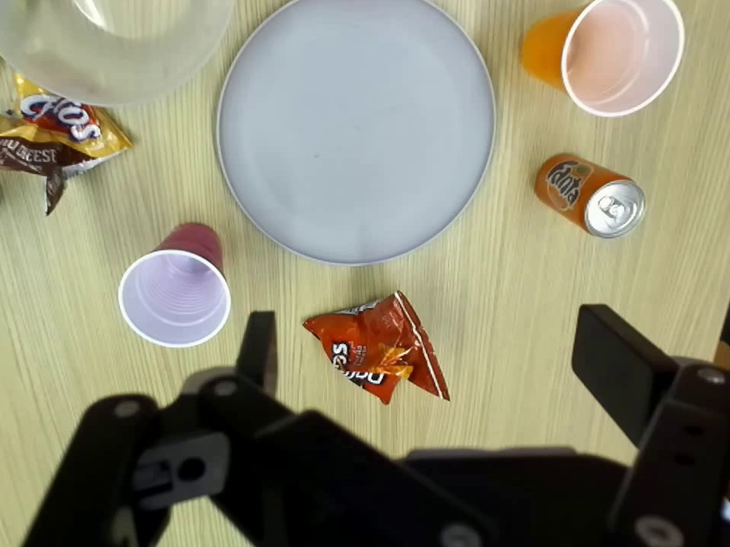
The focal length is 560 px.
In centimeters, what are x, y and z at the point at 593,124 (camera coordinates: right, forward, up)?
(22.3, 56.8, 14.7)

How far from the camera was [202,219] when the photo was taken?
553 mm

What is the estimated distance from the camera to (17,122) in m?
0.453

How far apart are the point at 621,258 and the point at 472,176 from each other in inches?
7.90

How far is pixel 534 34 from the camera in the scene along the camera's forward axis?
510 mm

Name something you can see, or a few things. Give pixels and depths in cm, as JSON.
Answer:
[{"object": "red chip bag", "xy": [370, 350], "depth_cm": 58.4}, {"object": "orange can", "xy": [591, 197], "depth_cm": 49.2}, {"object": "purple cup", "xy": [176, 287], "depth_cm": 53.1}, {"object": "orange cup", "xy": [591, 56], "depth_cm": 52.1}]

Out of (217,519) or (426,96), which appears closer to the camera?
(426,96)

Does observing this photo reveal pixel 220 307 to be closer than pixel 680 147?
Yes

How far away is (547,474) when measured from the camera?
9.5 centimetres

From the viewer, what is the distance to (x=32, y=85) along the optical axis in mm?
457

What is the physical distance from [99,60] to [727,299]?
2.324 feet

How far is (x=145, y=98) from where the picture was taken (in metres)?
0.429

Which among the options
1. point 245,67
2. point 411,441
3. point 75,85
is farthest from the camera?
point 411,441

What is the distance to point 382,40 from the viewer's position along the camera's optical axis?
50.7cm

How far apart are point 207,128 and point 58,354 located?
30.3 centimetres

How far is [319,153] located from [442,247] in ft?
0.541

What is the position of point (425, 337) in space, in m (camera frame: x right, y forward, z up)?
(0.065, 0.619, -0.071)

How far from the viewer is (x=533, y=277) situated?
2.063 ft
